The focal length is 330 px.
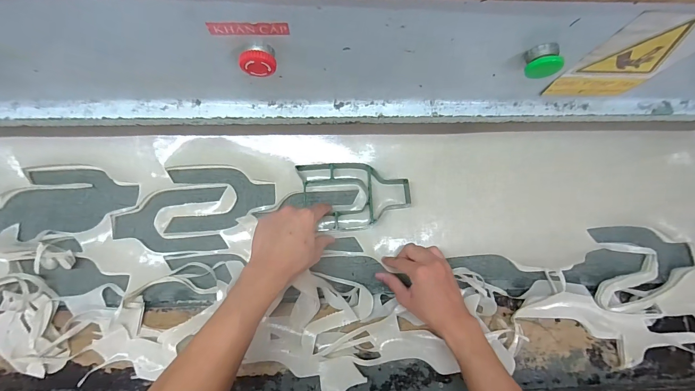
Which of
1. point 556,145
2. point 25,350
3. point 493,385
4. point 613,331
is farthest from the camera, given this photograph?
point 556,145

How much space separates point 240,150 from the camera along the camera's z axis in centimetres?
55.9

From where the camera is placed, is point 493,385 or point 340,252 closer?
point 493,385

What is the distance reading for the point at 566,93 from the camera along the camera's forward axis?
0.486 m

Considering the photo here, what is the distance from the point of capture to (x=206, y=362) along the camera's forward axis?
1.108 feet

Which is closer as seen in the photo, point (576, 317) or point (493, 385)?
point (493, 385)

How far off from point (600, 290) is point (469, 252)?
8.66 inches

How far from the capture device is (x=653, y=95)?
502 millimetres

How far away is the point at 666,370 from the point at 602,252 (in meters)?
0.203

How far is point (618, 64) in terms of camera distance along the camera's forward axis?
40.9 centimetres

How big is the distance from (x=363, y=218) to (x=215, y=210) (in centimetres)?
24.4

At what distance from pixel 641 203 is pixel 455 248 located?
1.179ft

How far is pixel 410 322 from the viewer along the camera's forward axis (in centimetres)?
53.1

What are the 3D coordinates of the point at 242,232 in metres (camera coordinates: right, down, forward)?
(-0.170, 0.061, 0.528)

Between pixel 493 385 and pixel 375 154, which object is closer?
pixel 493 385

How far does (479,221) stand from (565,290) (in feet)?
0.548

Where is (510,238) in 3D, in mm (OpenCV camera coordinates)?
(276, 73, 550)

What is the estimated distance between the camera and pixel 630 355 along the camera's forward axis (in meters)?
0.506

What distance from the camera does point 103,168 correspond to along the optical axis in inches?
21.40

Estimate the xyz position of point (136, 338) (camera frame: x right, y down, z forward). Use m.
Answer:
(-0.316, 0.213, 0.487)

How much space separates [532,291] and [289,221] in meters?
0.413

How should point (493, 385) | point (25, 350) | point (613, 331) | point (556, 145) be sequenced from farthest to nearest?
point (556, 145) > point (613, 331) > point (25, 350) > point (493, 385)

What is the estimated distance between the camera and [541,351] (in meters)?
0.525
